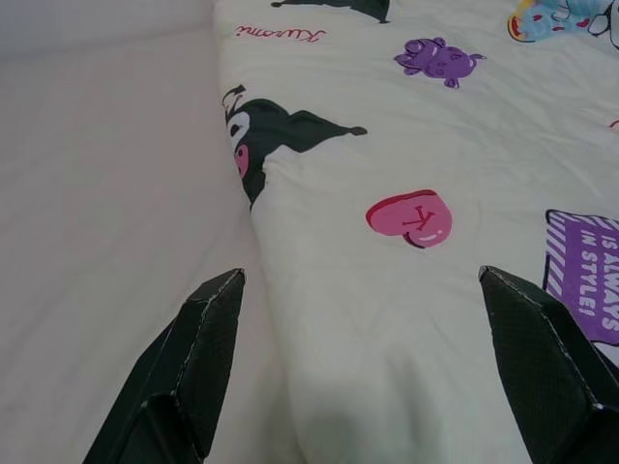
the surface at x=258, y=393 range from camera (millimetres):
286
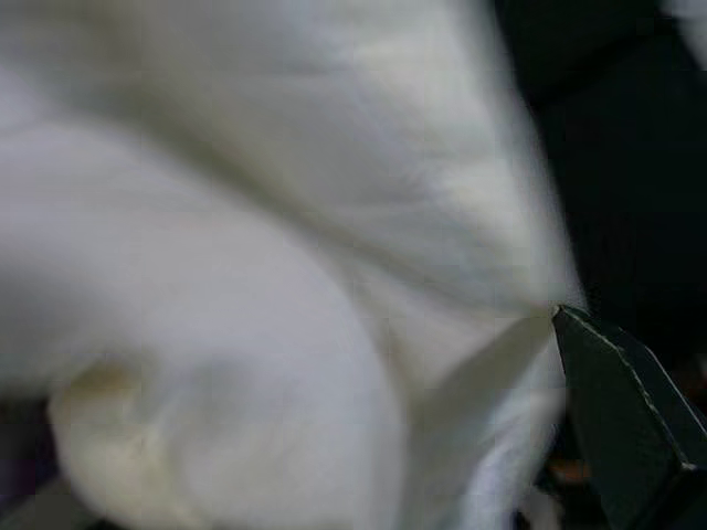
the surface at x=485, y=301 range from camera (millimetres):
102
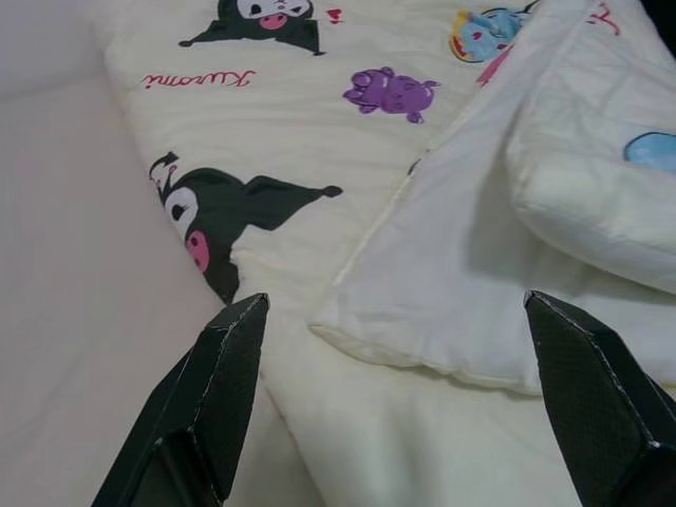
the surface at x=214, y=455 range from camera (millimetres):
73
